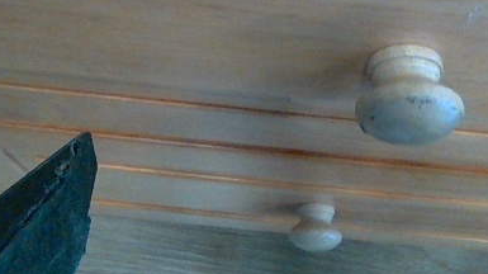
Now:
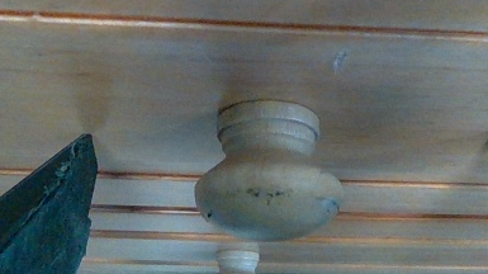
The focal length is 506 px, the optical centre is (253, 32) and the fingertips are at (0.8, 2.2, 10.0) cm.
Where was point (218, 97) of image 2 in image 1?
[377, 39]
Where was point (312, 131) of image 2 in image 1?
[439, 69]
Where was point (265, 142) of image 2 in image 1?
[410, 72]
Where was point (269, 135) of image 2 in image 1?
[413, 67]
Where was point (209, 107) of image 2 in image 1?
[367, 48]
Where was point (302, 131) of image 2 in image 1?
[434, 67]
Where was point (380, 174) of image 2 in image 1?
[470, 122]
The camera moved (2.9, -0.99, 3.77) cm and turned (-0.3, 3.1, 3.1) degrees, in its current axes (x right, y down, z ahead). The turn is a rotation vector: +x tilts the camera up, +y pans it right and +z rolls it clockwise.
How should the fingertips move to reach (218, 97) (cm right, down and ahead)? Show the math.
Same point in image 1: (377, 39)
Lens distortion: small
With the camera's turn undone = (377, 39) rotated by (0.3, -3.1, -3.1) degrees = (348, 30)
Shift in x = 348 - 218 = 130 px
Pixels from centre = 348 - 253 = 95 px
Depth = (focal length * move right - pixels from centre * move ahead) / shift = (506 * 2.9 - 95 * 3.77) / 130 = (1467.4 - 358.15) / 130 = 1109.25 / 130 = 8.5 cm
Right of the camera = (x - centre x) * depth / focal length = (218 - 253) * 8.5 / 506 = -0.6 cm
Down from the camera = (y - centre y) * depth / focal length = (97 - 32) * 8.5 / 506 = 1.1 cm
From the fingertips = (right, down, depth) - fingertips = (-0.6, 1.1, 8.5) - (0.8, 2.2, 10.0) = (-1.4, -1.1, -1.5) cm
Between the fingers? maybe
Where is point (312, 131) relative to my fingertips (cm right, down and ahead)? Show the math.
Same point in image 1: (439, 69)
Lens distortion: small
With the camera's turn undone = (439, 69) rotated by (0.3, -3.1, -3.1) degrees = (410, 56)
Shift in x = 410 - 312 = 98 px
Pixels from centre = 410 - 253 = 157 px
Depth = (focal length * move right - pixels from centre * move ahead) / shift = (506 * 2.9 - 157 * 3.77) / 98 = (1467.4 - 591.89) / 98 = 875.51 / 98 = 8.9 cm
Right of the camera = (x - centre x) * depth / focal length = (312 - 253) * 8.9 / 506 = 1.0 cm
Down from the camera = (y - centre y) * depth / focal length = (131 - 32) * 8.9 / 506 = 1.7 cm
From the fingertips = (right, down, depth) - fingertips = (1.0, 1.7, 8.9) - (0.8, 2.2, 10.0) = (0.2, -0.5, -1.1) cm
Between the fingers? yes
